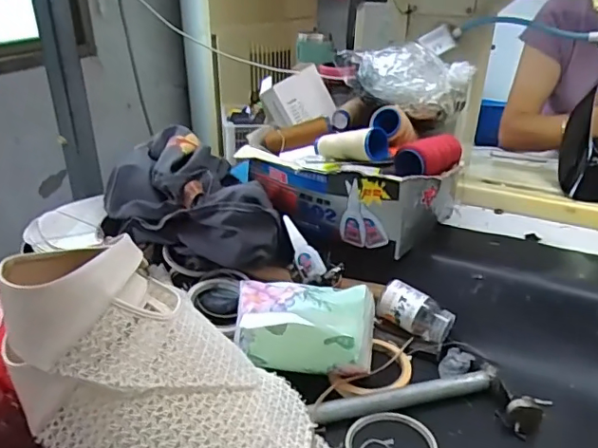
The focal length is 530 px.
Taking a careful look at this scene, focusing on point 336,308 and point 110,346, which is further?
point 336,308

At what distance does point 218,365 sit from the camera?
443 millimetres

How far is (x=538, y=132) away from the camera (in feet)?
3.821

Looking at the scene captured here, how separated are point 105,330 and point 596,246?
63.9 centimetres

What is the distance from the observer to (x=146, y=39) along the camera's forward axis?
189.6 cm

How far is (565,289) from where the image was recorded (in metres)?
0.635

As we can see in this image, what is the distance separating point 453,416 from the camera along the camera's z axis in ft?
1.830

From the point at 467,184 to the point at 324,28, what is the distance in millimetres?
1501

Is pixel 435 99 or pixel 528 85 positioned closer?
pixel 435 99

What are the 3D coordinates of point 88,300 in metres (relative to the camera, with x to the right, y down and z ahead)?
(-0.163, 0.059, 0.411)

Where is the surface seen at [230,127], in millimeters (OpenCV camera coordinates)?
(-253, -355, 1957)

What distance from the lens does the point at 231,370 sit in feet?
1.480

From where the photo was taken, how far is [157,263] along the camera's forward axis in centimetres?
74.8

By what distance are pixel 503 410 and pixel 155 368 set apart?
0.353 m

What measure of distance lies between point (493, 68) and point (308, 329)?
913 mm

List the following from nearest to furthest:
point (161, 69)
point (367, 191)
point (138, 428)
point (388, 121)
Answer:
point (138, 428) < point (367, 191) < point (388, 121) < point (161, 69)

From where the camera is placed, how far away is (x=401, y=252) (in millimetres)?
680

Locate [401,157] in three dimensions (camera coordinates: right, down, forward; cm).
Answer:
(12.8, -8.4, 66.9)

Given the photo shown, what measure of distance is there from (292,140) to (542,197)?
1.266 feet

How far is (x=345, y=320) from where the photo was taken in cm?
55.0

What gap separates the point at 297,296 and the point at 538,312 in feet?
0.955

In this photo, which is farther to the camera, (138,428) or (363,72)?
(363,72)

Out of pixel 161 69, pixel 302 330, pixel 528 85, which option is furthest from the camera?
pixel 161 69
